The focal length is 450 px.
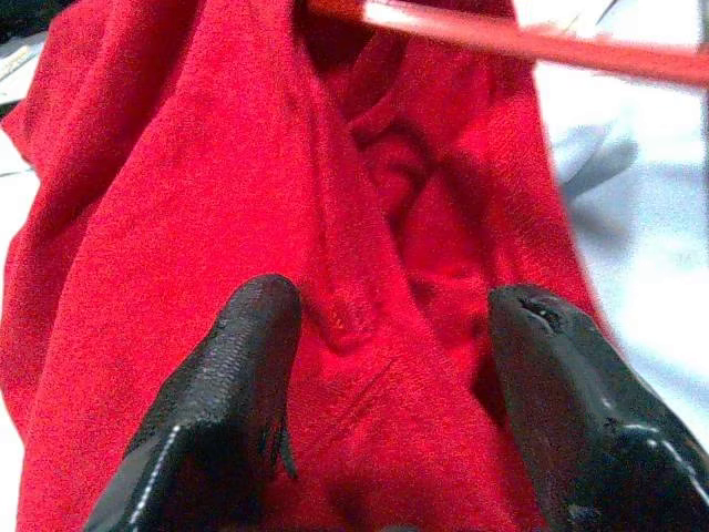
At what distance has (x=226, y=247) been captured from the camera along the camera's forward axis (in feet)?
0.387

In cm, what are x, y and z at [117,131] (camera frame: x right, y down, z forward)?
(-7.7, -4.4, 14.5)

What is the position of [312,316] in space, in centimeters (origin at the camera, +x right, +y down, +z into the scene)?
(-1.0, 1.2, 10.7)

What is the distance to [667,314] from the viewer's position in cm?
12.3

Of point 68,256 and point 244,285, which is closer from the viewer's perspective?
point 244,285

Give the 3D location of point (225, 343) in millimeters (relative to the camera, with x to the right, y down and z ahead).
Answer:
(-20, 12, 69)

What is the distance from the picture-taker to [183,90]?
13.2 cm

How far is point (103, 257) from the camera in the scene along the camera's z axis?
0.119 metres

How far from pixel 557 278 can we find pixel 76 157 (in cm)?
14.7

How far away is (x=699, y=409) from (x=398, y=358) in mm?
73

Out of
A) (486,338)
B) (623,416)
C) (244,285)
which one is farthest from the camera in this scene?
(486,338)

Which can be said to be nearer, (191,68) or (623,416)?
(623,416)

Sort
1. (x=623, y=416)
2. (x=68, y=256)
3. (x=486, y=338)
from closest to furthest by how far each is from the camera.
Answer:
(x=623, y=416), (x=486, y=338), (x=68, y=256)

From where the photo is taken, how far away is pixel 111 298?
0.376 feet

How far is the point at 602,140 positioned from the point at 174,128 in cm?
14.4

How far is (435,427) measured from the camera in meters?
0.094

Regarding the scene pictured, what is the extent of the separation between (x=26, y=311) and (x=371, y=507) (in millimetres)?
118

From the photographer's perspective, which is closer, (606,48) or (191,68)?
(606,48)

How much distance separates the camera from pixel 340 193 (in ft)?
0.379

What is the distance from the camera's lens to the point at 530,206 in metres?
0.115

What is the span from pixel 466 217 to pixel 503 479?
0.066 meters

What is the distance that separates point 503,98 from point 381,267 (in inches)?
2.28

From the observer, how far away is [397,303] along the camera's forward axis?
0.110 m
